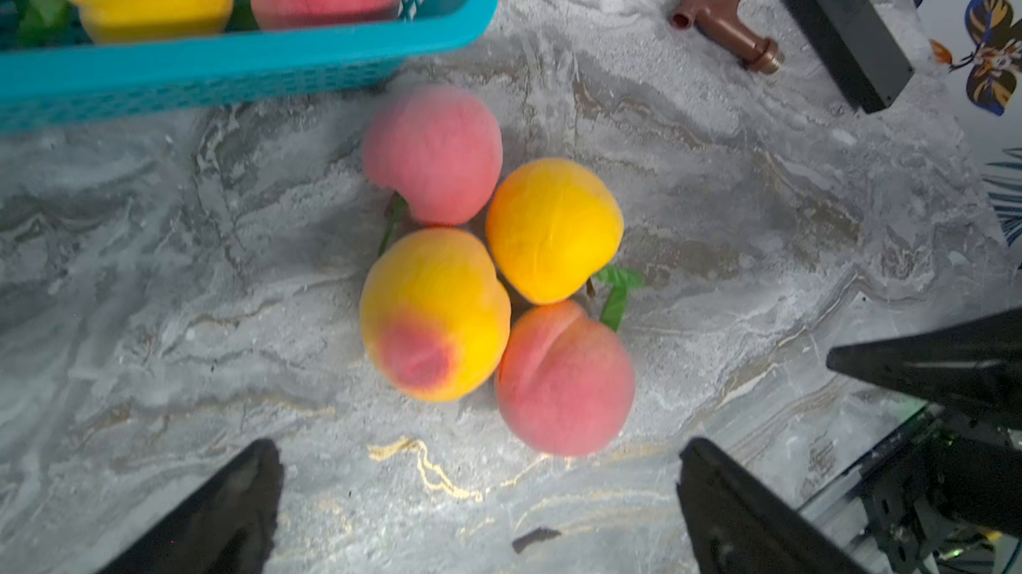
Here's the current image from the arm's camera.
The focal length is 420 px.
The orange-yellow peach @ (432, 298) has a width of 7.1 centimetres.
